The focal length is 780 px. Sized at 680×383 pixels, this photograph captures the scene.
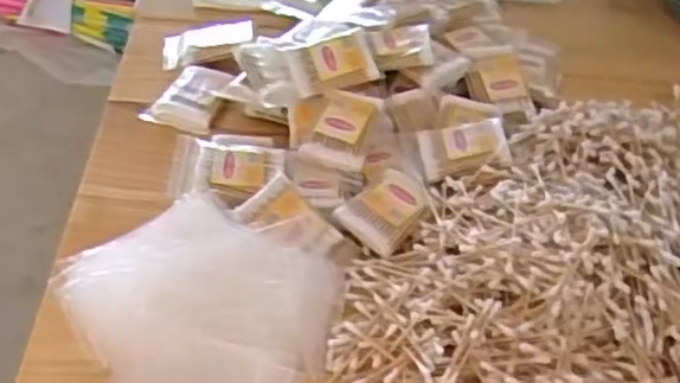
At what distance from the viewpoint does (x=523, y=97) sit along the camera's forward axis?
713mm

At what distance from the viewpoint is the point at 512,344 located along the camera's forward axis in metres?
0.531

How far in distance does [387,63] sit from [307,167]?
0.120 m

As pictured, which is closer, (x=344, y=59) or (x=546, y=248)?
(x=546, y=248)

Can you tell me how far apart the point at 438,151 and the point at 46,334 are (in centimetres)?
33.6

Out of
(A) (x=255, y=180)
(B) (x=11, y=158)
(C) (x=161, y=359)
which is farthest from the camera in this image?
(B) (x=11, y=158)

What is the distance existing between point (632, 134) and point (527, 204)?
135 millimetres

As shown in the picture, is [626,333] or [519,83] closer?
[626,333]

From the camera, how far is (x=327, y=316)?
0.559 m

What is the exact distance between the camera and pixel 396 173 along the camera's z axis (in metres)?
0.650

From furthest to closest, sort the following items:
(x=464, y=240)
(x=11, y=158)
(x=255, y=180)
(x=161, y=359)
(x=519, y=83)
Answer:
(x=11, y=158), (x=519, y=83), (x=255, y=180), (x=464, y=240), (x=161, y=359)

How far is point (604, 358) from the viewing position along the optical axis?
53.3cm

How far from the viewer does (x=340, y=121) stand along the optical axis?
0.663m

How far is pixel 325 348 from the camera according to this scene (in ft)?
1.774

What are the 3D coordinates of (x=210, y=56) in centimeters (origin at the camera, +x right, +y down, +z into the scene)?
(-12.5, -13.0, 75.7)

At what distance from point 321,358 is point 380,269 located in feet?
0.292

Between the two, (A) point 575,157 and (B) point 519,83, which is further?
(B) point 519,83

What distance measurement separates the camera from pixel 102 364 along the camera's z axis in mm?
513

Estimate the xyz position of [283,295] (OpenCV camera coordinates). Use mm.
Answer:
(-39, 72, 541)

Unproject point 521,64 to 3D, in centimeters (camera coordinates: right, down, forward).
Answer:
(17.5, -12.2, 76.1)

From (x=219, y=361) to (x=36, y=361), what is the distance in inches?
4.79

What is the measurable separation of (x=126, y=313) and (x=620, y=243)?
34.5 centimetres

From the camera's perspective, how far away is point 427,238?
1.989ft
